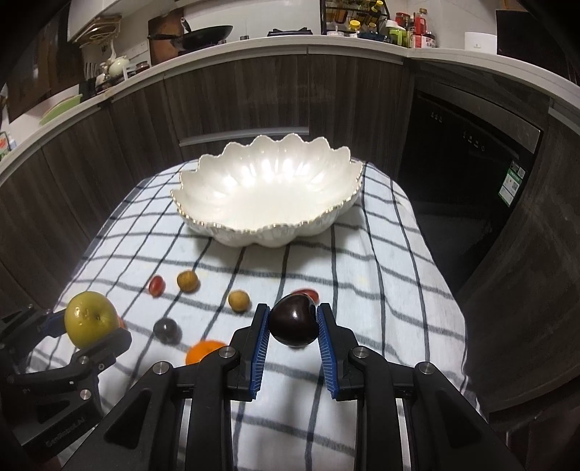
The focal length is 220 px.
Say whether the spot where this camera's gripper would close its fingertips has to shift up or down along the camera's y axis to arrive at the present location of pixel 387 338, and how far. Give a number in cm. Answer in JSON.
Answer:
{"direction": "down", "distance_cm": 4.4}

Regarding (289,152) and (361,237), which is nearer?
(361,237)

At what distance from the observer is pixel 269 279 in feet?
0.84

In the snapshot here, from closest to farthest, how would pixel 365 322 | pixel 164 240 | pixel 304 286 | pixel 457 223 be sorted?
pixel 365 322, pixel 304 286, pixel 164 240, pixel 457 223

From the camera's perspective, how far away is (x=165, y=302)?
235 mm

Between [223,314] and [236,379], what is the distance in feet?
0.57

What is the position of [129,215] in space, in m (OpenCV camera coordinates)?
(-0.332, -0.069, 0.361)

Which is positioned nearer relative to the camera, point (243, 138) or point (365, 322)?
point (365, 322)

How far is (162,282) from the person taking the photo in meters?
0.25

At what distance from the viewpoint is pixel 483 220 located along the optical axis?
1.198 ft

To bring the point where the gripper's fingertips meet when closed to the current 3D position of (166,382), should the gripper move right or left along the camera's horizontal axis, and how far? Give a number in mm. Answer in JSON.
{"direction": "left", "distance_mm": 41}

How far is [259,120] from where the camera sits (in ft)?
2.57

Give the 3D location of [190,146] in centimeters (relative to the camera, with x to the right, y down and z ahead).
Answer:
(-46.7, -46.6, 86.2)

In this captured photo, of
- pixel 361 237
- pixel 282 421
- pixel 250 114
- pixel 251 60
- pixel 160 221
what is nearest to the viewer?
pixel 282 421

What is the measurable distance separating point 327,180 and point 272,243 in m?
0.17

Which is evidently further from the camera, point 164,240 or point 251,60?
point 251,60

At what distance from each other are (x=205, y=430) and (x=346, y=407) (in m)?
0.16

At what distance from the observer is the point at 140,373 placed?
0.17 meters

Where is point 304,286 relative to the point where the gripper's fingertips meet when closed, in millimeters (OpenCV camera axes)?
(12, 5, 116)

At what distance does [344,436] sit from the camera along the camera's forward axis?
0.13m

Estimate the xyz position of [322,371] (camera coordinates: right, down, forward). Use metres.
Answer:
(0.026, 0.109, 0.179)

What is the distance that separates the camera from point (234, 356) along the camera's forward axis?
70 mm

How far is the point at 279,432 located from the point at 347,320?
127 millimetres

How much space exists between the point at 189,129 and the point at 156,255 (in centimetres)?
78.1

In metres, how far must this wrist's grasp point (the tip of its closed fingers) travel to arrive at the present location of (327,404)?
0.10

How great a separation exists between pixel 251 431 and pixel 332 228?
26.2 centimetres

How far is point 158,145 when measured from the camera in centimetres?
84.4
